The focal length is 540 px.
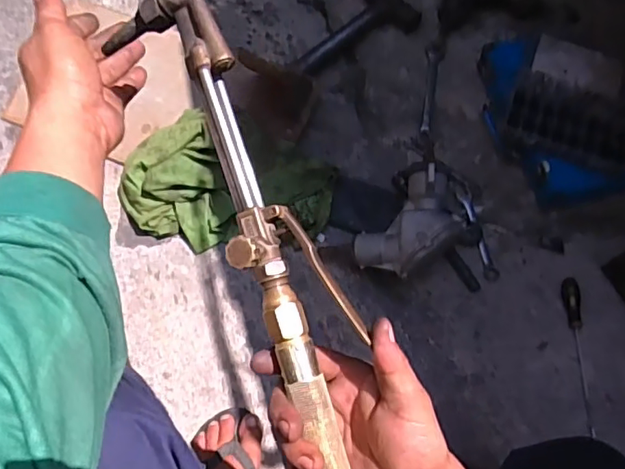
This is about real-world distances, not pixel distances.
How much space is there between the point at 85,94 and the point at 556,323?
2.441 ft

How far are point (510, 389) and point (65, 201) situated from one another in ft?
2.272

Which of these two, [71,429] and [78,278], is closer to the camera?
[71,429]

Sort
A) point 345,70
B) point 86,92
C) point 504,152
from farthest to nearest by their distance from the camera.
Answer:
point 345,70
point 504,152
point 86,92

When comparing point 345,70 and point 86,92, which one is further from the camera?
point 345,70

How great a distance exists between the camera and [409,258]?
0.769 meters

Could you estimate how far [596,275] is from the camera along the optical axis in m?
0.883

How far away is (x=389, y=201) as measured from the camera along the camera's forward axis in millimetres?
891

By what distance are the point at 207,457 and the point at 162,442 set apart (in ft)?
1.321

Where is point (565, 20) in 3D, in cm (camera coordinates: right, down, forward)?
(53.2, -45.0, 115.7)

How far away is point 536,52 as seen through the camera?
1.017m

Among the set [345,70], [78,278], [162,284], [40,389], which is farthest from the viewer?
[345,70]

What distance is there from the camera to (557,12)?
1160mm

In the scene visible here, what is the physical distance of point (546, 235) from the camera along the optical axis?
915 mm

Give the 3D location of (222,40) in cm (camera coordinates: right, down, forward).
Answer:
(-6.3, -13.5, 39.2)

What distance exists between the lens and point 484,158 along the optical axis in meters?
0.970

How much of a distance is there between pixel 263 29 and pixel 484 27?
44.1 cm

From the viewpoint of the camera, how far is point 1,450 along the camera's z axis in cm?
22.9

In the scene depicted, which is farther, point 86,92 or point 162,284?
point 162,284

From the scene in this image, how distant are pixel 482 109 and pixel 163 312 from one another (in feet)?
2.159

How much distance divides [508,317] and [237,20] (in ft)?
2.561

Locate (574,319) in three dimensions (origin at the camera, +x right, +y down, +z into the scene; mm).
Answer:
(414, 134, 844)

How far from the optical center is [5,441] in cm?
23.5
